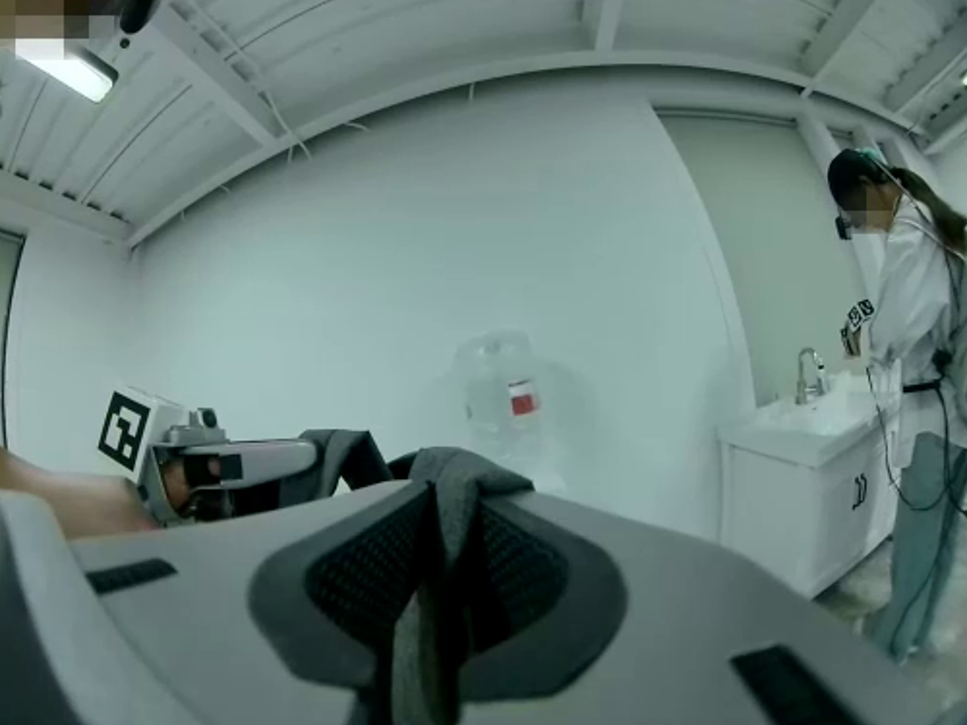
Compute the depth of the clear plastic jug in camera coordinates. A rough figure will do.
approximately 90 cm

